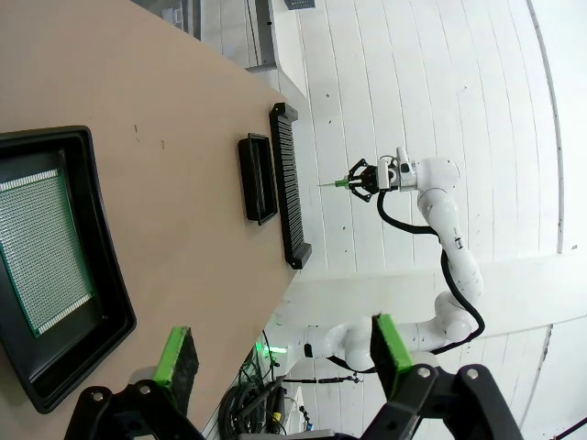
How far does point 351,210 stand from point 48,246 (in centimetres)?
193.9

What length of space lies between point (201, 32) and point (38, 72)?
2.302m

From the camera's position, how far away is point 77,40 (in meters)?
0.234

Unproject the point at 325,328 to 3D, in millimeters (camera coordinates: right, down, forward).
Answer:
(114, 357, 1087)

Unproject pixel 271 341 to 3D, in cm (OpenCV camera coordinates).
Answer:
(-6.6, 39.5, 106.4)

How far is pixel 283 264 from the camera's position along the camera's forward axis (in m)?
0.919

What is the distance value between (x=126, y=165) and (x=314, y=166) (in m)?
1.807

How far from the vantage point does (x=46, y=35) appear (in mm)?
195

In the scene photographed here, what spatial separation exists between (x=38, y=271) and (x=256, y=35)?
2.240 meters

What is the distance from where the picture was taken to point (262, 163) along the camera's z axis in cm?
74.7

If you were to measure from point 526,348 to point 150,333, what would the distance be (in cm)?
263.0

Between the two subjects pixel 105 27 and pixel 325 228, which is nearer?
pixel 105 27

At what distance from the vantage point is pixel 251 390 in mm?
905

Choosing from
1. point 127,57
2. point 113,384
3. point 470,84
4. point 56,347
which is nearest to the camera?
point 56,347

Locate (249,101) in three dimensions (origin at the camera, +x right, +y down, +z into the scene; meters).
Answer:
(-0.096, -0.280, 0.721)

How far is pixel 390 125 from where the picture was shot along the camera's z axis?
191.6 cm

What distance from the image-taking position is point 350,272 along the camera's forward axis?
2.139 m

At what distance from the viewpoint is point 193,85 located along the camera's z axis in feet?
1.532

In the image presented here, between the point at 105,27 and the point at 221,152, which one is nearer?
the point at 105,27

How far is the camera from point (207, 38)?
6.788 feet

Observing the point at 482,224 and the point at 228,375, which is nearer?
the point at 228,375

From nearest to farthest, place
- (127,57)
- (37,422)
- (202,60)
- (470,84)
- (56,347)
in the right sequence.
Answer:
(37,422) < (56,347) < (127,57) < (202,60) < (470,84)

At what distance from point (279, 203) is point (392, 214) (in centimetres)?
128.2
